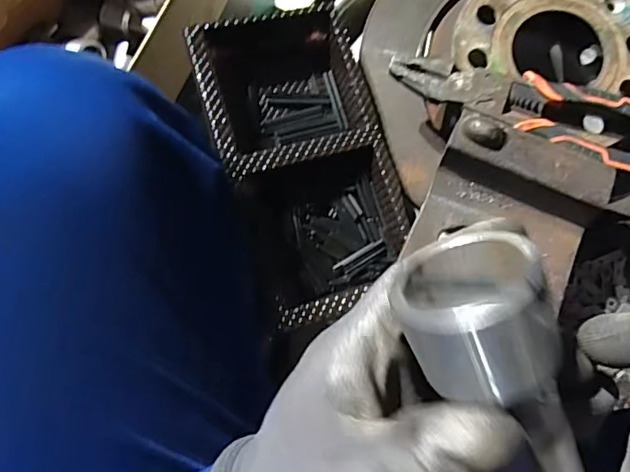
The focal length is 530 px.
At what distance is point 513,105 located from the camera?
13.38 inches

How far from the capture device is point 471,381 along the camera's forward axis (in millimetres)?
168

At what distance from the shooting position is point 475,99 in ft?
1.099

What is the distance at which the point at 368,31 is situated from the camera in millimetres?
393

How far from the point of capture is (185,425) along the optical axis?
285 mm

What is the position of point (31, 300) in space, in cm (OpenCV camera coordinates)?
(-13.3, 3.0, 25.7)

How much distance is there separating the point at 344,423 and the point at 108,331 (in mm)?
142

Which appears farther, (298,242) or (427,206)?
(298,242)

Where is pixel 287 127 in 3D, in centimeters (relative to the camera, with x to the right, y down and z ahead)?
(-2.0, -8.3, 39.6)

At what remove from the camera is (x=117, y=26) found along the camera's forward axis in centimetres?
66.2

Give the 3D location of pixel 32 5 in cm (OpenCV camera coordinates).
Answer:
(-33.5, -27.6, 62.6)

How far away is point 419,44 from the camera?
1.281 ft

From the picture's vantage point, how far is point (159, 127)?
0.267 m

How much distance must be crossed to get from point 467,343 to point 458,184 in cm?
18.3

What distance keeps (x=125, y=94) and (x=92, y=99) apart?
0.017 meters

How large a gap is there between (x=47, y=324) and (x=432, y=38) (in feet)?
1.047

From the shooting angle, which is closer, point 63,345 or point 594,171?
point 63,345

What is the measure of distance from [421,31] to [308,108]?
0.343ft

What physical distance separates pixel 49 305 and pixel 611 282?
14.07 inches

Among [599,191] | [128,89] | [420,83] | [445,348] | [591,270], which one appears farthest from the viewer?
[591,270]

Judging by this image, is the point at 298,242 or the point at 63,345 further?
the point at 298,242

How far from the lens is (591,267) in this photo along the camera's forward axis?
0.375 metres

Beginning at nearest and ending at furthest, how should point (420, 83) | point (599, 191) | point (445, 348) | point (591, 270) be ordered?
point (445, 348) → point (599, 191) → point (420, 83) → point (591, 270)
